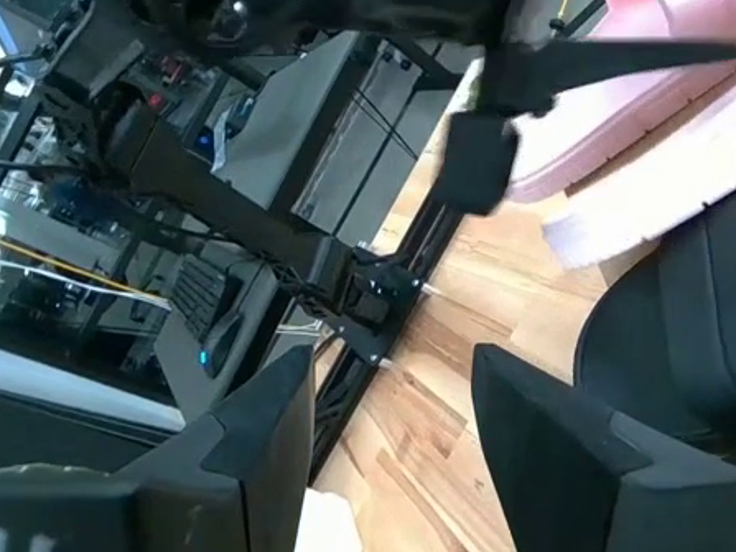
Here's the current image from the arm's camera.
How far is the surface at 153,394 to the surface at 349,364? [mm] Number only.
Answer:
3116
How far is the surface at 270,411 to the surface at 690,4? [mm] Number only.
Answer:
310
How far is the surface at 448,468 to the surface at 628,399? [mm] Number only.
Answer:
332
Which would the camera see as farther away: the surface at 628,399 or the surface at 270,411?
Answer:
surface at 628,399
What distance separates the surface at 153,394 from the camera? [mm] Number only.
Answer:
3429
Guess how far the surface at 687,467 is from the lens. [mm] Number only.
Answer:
61
